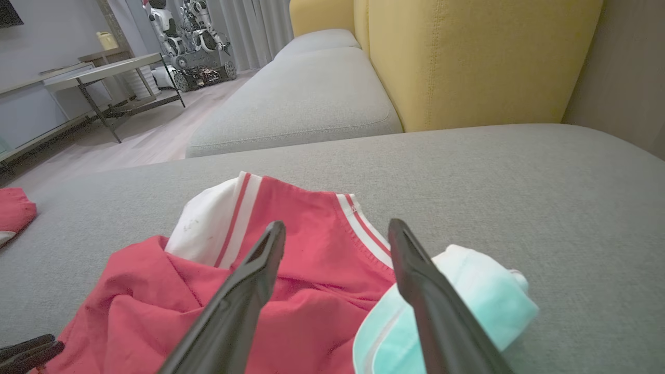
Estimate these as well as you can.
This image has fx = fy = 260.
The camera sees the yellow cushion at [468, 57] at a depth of 44 cm.
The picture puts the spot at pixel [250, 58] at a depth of 337 cm.
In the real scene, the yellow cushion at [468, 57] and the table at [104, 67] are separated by 240 cm, point to point.
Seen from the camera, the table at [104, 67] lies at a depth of 175 cm.
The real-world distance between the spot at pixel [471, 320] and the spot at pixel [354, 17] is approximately 287 cm.
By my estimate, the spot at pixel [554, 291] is 18 cm from the camera.
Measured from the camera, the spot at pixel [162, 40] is 293 cm away.
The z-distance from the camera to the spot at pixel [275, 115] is 64 cm.
